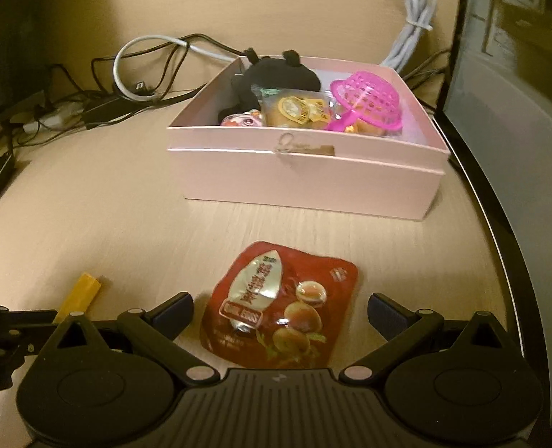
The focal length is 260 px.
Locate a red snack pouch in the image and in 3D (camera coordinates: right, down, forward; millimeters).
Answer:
[281,305], at (3, 43, 137)

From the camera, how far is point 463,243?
18.0 cm

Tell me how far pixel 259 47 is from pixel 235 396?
1.276 feet

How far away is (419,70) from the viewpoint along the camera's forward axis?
27.5cm

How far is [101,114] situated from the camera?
32.5cm

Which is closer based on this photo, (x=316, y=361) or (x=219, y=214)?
(x=316, y=361)

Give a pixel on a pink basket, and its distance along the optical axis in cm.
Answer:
(366, 96), 21.8 cm

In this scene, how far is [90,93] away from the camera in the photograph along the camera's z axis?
36.9 cm

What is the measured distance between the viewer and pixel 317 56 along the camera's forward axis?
1.030 ft

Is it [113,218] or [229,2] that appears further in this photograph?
[229,2]

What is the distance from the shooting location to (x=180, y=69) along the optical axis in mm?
349

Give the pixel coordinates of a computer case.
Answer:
[510,107]

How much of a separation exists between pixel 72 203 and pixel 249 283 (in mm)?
218

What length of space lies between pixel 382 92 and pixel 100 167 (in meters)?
0.31

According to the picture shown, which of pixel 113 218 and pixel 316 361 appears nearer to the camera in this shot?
pixel 316 361

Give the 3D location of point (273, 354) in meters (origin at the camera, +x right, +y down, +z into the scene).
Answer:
(-0.002, 0.065, 0.123)

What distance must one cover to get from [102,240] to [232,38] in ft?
1.01

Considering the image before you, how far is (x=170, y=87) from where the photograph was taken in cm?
37.1

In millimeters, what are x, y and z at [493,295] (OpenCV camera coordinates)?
(163, 53, 147)

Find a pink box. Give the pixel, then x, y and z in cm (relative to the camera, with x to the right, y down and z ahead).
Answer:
[305,175], at (2.0, -3.3, 17.9)

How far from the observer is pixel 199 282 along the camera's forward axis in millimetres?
165
